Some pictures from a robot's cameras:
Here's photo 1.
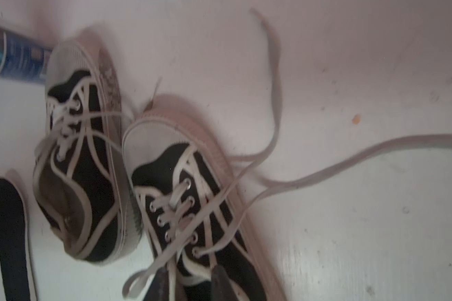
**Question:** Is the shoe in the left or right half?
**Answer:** Left.

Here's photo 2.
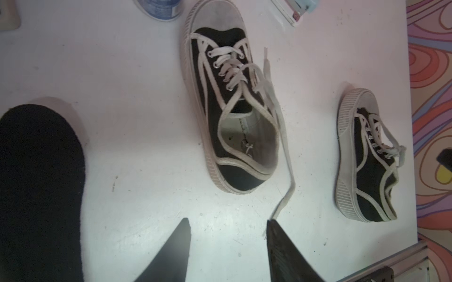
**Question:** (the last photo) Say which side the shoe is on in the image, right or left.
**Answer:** Right.

